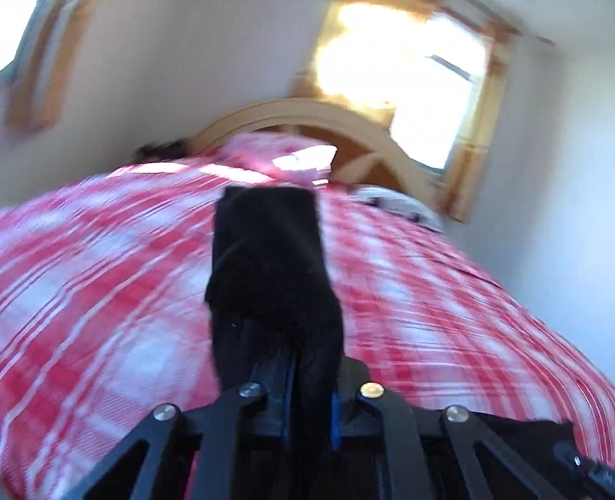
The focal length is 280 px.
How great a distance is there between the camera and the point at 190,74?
63.78 inches

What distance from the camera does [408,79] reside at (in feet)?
5.315

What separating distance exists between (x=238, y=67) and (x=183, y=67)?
0.429m

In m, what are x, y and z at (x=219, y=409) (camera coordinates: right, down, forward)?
(-0.024, 0.043, 0.065)

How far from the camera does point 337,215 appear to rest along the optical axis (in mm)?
1034

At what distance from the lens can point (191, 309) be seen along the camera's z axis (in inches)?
11.71

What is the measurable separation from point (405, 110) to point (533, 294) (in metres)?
1.634

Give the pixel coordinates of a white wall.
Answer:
(593, 228)

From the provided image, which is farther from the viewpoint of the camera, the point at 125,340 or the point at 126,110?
the point at 126,110

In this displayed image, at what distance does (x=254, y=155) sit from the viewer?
4.358 feet

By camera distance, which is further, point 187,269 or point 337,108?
point 337,108

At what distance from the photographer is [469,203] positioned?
5.912 ft

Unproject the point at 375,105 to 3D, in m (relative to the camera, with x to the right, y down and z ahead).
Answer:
(0.468, -1.016, 1.734)

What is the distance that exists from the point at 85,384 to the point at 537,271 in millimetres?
2323

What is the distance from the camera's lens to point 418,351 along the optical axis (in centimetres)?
34.3

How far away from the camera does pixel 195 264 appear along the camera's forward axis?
393mm

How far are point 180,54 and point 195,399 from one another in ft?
7.427

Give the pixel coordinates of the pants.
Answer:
(270,265)

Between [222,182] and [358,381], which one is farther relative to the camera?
[222,182]
